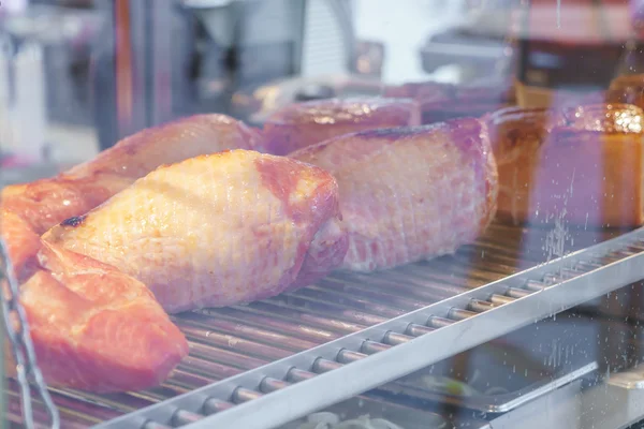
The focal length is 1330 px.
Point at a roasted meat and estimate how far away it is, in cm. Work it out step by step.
Location: (217, 230)
Endpoints: (45, 238), (339, 221)
Apparent size = √((339 − 45)² + (238 − 221)²) = 294 px
Real size ≈ 21.5 cm
Distance = focal length × real size ÷ apparent size = 1330 × 21.5 ÷ 294 = 97.3 cm
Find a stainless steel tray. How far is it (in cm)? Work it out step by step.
Location: (507, 369)
Endpoints: (376, 393), (595, 343)
Apparent size = √((595 − 376)² + (393 − 343)²) = 225 px
Real size ≈ 19.5 cm
Distance = focal length × real size ÷ apparent size = 1330 × 19.5 ÷ 225 = 115.3 cm
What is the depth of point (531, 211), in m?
1.229
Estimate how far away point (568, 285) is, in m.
1.054
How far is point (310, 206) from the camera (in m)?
0.994
